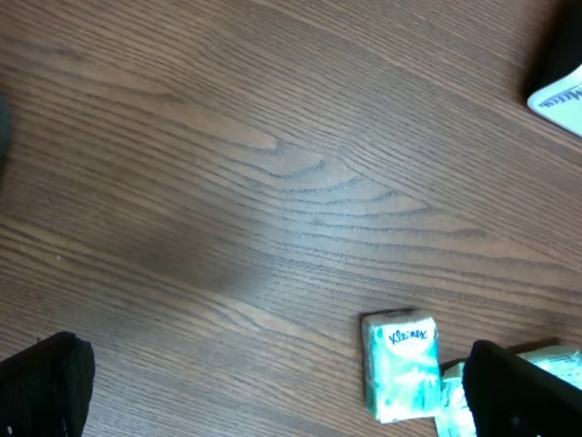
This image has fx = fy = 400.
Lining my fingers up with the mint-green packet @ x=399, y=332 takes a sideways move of 3.5 inches to the right.
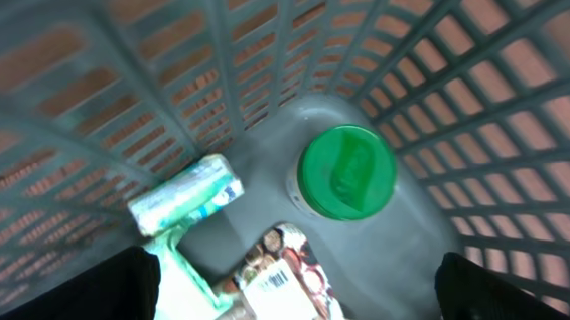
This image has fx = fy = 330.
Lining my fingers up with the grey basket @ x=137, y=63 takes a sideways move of 2.1 inches to the left.
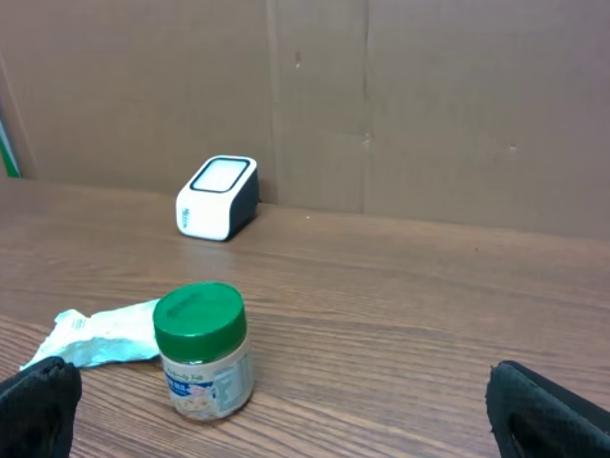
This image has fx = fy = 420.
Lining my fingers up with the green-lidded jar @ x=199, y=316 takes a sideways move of 2.6 inches to the left.
